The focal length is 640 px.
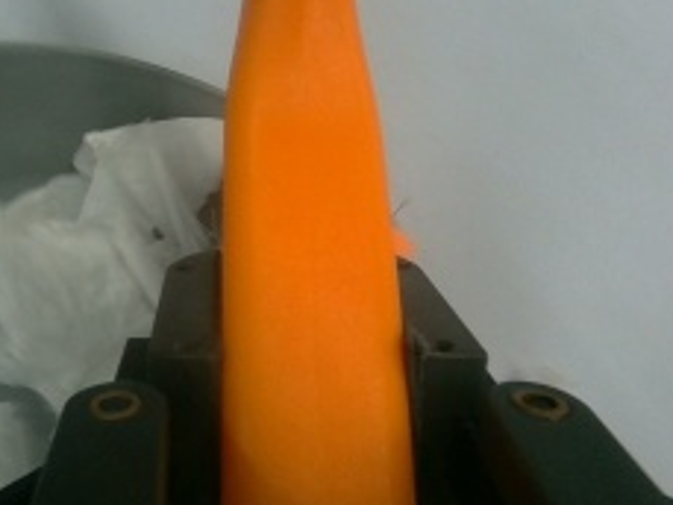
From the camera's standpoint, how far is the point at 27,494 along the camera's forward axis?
63 millimetres

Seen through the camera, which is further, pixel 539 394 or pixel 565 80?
pixel 565 80

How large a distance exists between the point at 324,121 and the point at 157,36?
119 millimetres

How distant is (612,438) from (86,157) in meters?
0.14

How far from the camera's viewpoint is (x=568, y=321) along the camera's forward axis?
0.17 metres

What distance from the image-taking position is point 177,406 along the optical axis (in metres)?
0.08

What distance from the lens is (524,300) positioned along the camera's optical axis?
0.573ft

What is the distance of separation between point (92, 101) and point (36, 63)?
1.7 cm

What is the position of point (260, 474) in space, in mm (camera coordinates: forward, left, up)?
(73, 9, -26)

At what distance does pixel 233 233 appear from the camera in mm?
85

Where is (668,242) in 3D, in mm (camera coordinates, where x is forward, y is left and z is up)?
(189, -88, 3)

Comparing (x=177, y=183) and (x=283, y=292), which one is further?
(x=177, y=183)

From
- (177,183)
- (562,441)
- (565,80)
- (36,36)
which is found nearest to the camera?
(562,441)

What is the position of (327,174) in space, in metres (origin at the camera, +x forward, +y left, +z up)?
(0.089, 0.002, 0.011)

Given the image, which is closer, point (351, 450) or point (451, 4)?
point (351, 450)

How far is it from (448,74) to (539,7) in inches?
1.65

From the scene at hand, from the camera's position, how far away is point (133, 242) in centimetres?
14.9

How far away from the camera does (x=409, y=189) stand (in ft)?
0.60

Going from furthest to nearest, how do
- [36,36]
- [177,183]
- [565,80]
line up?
[565,80] > [36,36] > [177,183]

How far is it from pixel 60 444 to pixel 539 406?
53 millimetres

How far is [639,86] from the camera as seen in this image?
0.21 meters

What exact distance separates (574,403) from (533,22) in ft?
0.54

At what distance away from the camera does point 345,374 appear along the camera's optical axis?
0.08 m
